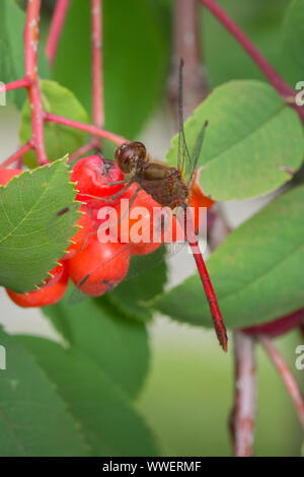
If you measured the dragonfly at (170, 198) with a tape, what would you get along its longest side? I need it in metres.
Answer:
0.036
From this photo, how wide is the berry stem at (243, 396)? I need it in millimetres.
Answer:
3
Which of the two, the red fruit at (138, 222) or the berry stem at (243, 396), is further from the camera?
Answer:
berry stem
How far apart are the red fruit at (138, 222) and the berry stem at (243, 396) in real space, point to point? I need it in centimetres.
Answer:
6.4
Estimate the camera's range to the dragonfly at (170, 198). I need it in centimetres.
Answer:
12.2
